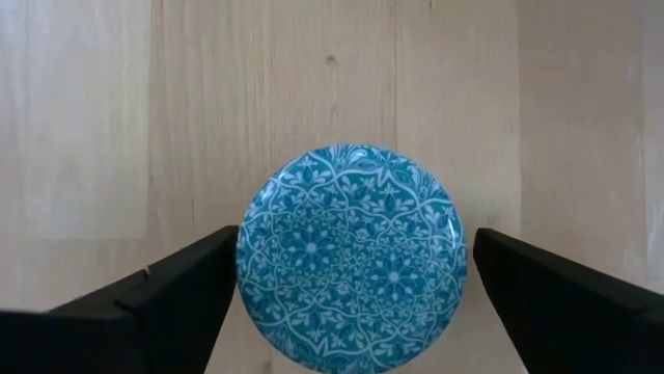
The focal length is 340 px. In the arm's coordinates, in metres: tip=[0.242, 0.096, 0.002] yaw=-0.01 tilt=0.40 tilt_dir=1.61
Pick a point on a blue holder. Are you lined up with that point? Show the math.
Blue holder: at (353, 258)
Going straight down, the gripper lands at: (363, 245)
Error right in the image ≈ -0.004 m
Error up in the image ≈ 0.000 m
Image right, in the arm's axes = (cos(yaw), sin(yaw)) = (cos(-0.01), sin(-0.01)) = (1.000, -0.010)
Image up, in the arm's axes = (-sin(yaw), cos(yaw)) = (0.010, 1.000)
Move = error right × image right + error up × image up = -0.004 × (1.000, -0.010) + 0.000 × (0.010, 1.000) = (-0.004, 0.000) m
New position = tip + move = (0.242, 0.096) + (-0.004, 0.000) = (0.238, 0.096) m
Distance to move = √((-0.004)² + 0.000²) = 0.004 m
Lined up (within 0.02 m)? 0.004 < 0.02, so yes
